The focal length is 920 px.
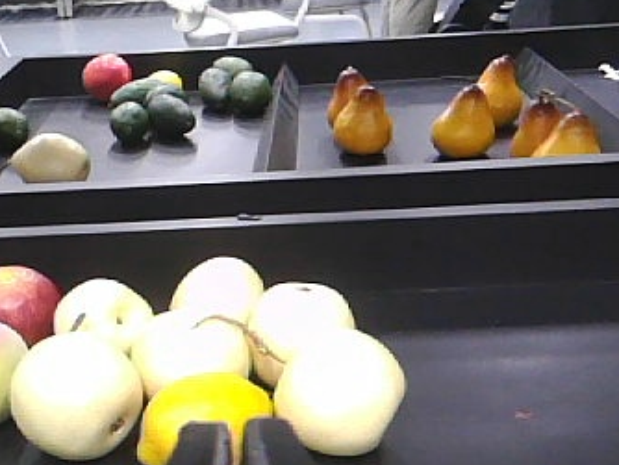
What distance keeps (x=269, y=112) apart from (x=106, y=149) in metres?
0.236

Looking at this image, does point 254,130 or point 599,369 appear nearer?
point 599,369

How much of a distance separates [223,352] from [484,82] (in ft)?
2.517

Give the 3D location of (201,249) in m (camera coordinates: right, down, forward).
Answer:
(-0.096, 0.015, 0.807)

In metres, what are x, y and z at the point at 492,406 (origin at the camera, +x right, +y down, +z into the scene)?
(0.126, 0.122, 0.651)

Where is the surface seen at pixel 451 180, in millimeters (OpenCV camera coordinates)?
(137, -50, 914)

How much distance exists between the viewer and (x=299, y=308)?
25.67 inches

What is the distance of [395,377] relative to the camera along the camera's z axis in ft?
1.909

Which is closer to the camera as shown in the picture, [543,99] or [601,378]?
[601,378]

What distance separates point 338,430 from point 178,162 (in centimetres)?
70.3

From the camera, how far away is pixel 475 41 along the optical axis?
157.5cm

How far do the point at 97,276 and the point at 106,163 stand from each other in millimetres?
418

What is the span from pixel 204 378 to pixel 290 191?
0.358m

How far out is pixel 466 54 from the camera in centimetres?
158.0

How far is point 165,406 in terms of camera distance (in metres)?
0.558

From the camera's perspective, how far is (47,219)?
2.949 feet

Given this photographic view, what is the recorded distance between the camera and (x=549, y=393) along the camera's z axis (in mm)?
666

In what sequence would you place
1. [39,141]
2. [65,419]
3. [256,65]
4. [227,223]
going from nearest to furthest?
[65,419] → [227,223] → [39,141] → [256,65]

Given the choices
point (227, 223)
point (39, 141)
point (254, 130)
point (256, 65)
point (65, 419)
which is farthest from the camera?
point (256, 65)

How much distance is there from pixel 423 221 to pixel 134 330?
280 mm

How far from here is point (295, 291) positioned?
67.0cm

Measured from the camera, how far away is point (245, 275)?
71.3 cm

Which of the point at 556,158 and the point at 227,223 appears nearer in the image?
the point at 227,223
